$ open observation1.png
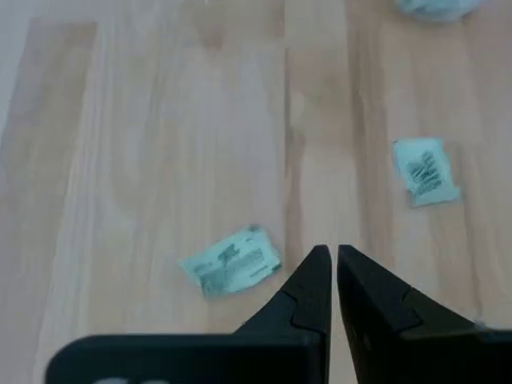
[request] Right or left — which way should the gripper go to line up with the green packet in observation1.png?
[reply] right
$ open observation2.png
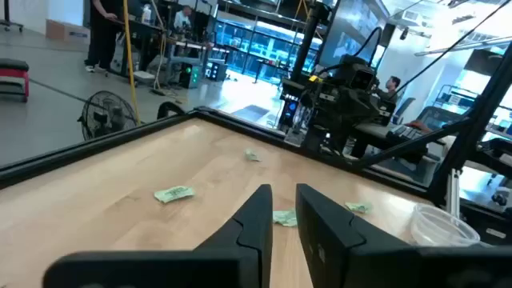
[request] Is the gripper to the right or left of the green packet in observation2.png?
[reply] right
